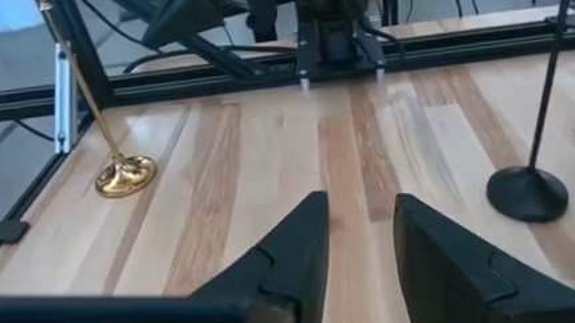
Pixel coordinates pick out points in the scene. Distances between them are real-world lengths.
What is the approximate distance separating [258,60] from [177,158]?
216 mm

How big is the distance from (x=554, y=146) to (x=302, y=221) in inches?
16.91

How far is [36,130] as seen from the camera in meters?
0.64

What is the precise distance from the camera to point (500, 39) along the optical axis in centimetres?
60.8

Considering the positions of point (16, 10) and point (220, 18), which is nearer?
point (220, 18)

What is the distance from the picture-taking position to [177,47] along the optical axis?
31.00 inches

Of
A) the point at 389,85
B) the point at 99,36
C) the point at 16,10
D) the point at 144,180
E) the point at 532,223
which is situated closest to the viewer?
the point at 532,223

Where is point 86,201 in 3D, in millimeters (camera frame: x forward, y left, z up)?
(488, 215, -42)

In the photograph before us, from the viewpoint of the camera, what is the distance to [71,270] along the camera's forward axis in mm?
410

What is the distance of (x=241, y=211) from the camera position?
430 mm

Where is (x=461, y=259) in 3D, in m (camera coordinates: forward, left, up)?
(0.070, -0.028, -0.016)

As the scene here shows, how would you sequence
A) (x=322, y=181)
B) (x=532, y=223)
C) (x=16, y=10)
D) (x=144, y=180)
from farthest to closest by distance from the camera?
(x=16, y=10)
(x=144, y=180)
(x=322, y=181)
(x=532, y=223)

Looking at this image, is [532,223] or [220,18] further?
[220,18]

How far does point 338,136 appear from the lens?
1.656 feet

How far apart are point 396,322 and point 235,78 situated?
0.43 metres

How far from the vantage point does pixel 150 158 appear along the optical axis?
527 mm

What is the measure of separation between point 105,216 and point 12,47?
3.52m

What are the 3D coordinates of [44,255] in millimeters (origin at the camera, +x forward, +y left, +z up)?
(431, 226, -87)

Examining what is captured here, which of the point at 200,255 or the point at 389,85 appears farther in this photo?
the point at 389,85

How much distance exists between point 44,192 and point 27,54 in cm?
317.5

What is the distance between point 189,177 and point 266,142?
0.312 feet

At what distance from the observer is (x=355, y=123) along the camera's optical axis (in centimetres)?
51.7

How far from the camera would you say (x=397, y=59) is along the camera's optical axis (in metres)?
0.60
